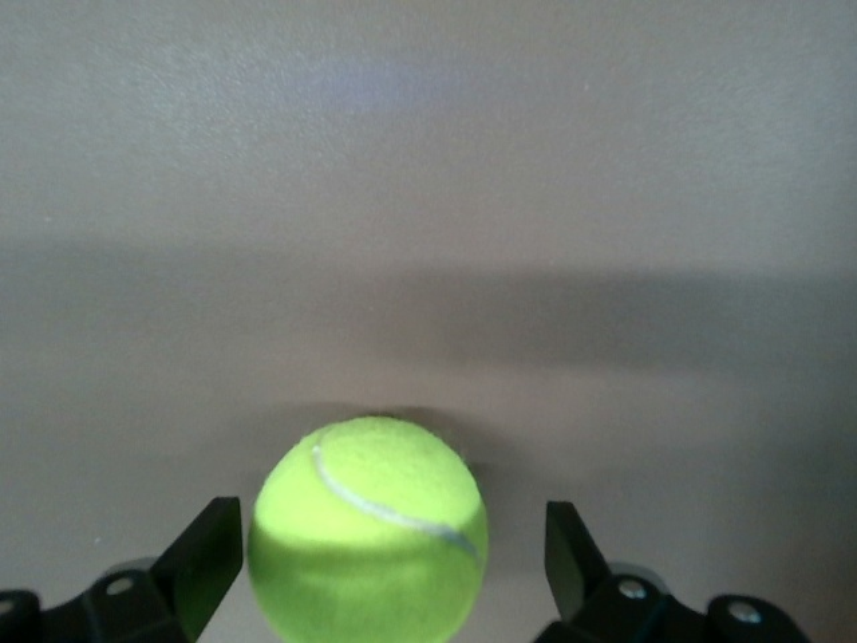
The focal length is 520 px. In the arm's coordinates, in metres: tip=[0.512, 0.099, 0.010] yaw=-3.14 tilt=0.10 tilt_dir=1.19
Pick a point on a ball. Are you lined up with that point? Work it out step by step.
Ball: pixel (367, 543)
Spot straight below the gripper: (397, 512)
Offset right in the image ≈ -0.004 m
Offset up in the image ≈ 0.013 m, ignoring height (the point only appears below the landing spot because of the viewpoint)
Image right, in the arm's axes = (cos(yaw), sin(yaw)) = (cos(-3.14), sin(-3.14)) = (-1.000, -0.002)
Image up, in the arm's axes = (-sin(yaw), cos(yaw)) = (0.002, -1.000)
Move = offset right × image right + offset up × image up = -0.004 × (-1.000, -0.002) + 0.013 × (0.002, -1.000) = (0.004, -0.013) m
Target = tip + move = (0.512, 0.099) + (0.004, -0.013) = (0.516, 0.086) m
Distance to move = √(0.004² + (-0.013)²) = 0.014 m
Lined up (within 0.02 m)? 0.014 < 0.02, so yes
